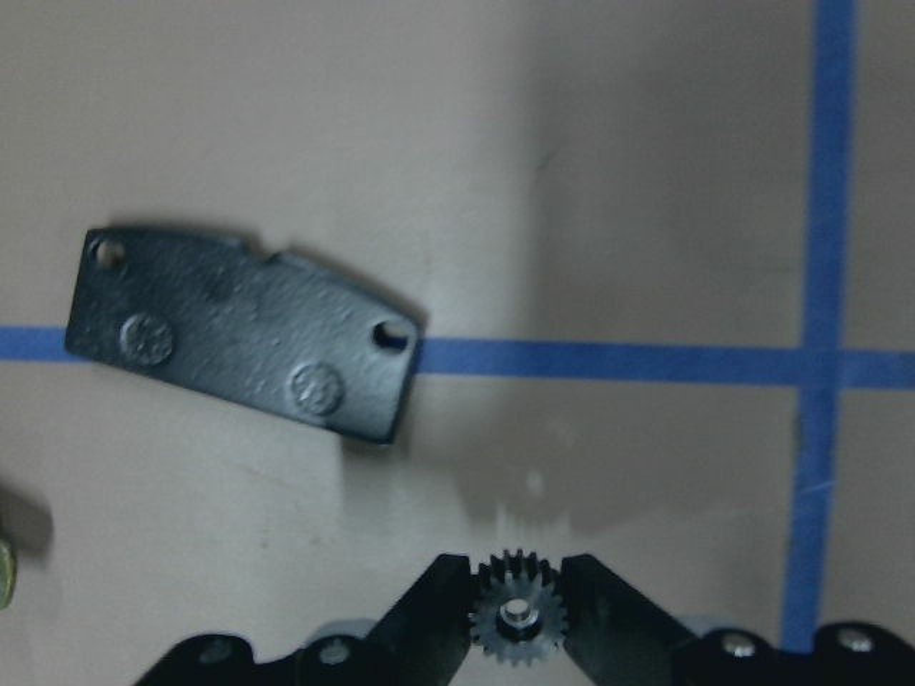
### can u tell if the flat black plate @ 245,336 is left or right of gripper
Left

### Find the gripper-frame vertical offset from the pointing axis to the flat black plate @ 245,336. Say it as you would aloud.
Up by six centimetres

